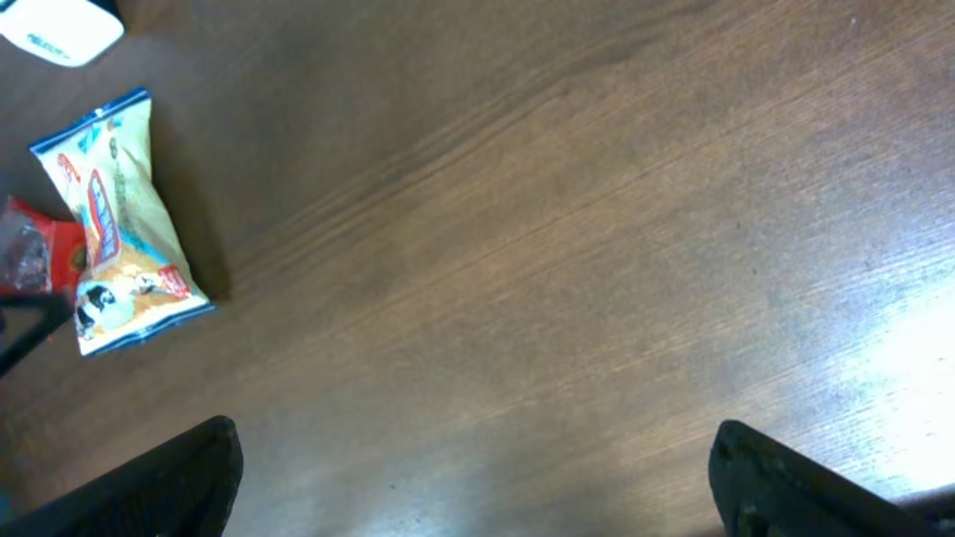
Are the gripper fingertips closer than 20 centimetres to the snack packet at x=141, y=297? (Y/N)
N.
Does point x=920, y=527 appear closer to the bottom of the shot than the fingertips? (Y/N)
Y.
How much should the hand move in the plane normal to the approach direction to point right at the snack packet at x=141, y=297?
Left: 28.8 centimetres, then down: 12.4 centimetres.
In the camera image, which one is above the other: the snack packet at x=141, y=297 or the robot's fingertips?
The snack packet at x=141, y=297.
